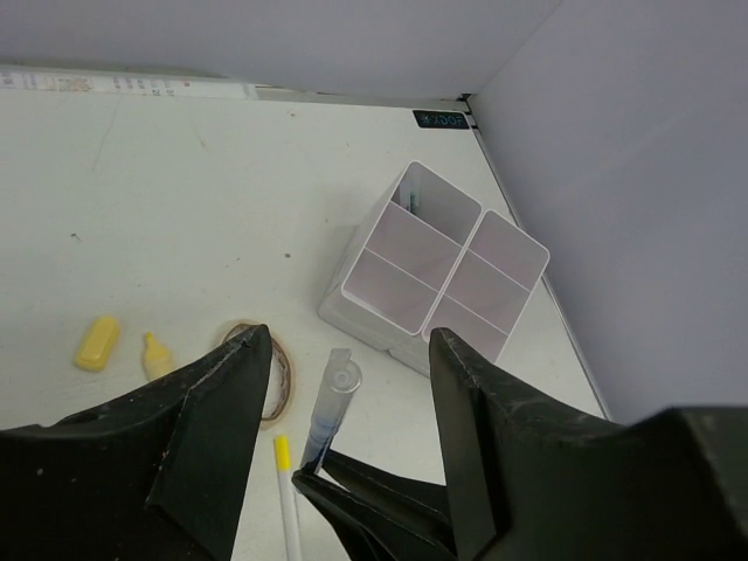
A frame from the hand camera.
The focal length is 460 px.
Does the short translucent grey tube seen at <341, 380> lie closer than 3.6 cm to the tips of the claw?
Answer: Yes.
